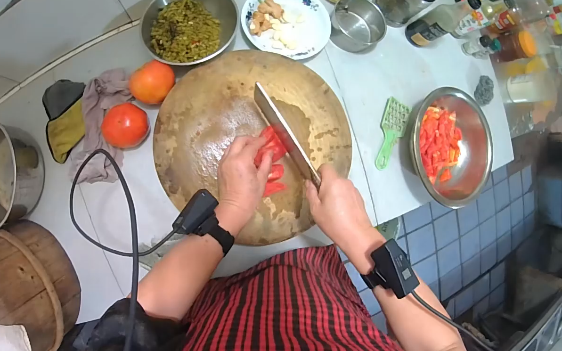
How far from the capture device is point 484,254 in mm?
1720

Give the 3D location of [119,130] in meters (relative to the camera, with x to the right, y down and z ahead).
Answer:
(-0.294, -0.090, 0.470)

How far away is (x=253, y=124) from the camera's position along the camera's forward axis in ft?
1.720

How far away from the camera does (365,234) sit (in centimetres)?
36.7

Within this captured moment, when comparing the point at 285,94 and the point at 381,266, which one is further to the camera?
the point at 285,94

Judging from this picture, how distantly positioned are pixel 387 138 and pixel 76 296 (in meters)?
0.808

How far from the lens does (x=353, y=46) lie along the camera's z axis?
1.886ft

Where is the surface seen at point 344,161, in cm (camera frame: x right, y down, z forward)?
(12.3, -2.9, 55.6)

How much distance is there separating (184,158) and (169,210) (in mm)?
125

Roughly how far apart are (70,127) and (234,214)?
40.5cm

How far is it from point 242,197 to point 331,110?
0.246 metres

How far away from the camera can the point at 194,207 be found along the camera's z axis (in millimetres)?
384

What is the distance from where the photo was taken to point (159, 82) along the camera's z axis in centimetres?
46.3

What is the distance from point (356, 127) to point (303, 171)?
0.176 metres

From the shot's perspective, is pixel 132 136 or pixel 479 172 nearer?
pixel 132 136

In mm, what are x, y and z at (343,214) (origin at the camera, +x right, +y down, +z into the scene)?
(84, 52, 382)

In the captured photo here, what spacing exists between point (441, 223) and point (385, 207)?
4.032 ft

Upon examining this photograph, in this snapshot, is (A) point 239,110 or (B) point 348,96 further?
(B) point 348,96

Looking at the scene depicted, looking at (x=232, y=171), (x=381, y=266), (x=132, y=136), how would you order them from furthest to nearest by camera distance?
(x=132, y=136)
(x=232, y=171)
(x=381, y=266)

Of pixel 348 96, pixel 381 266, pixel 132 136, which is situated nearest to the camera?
pixel 381 266

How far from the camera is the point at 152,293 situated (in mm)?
306

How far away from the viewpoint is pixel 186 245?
368 mm

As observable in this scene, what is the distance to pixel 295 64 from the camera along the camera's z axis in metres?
0.531
